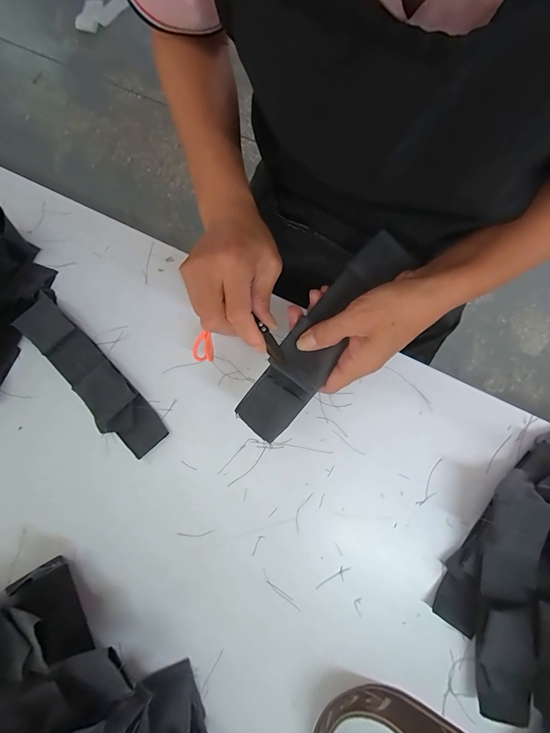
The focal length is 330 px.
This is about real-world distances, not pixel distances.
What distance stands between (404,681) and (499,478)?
213 millimetres

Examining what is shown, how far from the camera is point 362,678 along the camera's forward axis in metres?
0.314

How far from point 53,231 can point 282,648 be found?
52.1 cm

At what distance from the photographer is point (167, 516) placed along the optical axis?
1.118 feet

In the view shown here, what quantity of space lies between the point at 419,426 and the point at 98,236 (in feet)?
1.401

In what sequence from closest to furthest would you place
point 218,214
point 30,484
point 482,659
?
point 218,214 → point 482,659 → point 30,484

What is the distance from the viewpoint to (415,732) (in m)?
0.290

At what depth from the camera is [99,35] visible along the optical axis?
1352mm

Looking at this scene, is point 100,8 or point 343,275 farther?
point 100,8

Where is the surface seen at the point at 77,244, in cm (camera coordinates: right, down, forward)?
(-23.5, -14.5, 39.3)

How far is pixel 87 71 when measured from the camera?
1.319 meters

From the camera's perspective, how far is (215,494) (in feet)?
1.126

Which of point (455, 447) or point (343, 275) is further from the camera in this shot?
point (455, 447)

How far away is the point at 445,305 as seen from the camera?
236 mm

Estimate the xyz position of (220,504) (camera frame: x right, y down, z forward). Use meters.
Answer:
(-0.056, 0.143, 0.342)

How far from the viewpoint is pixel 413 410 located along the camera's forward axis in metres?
0.357

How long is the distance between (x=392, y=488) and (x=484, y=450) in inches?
4.23

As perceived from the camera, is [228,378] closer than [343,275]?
No

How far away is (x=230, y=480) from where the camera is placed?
1.131 ft

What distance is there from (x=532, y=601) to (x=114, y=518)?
1.305ft

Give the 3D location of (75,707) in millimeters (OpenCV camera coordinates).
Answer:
(-157, 267, 259)

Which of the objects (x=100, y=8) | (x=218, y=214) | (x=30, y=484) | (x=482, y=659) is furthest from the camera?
(x=100, y=8)

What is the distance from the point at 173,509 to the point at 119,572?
0.077 metres
